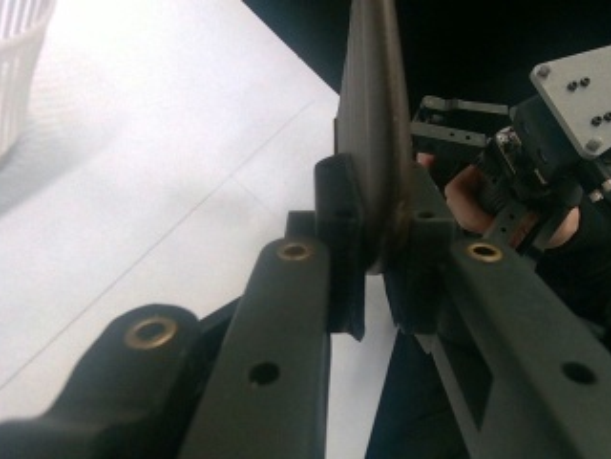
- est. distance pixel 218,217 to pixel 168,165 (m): 0.053
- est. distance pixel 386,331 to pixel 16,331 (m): 0.262
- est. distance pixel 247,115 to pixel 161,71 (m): 0.082
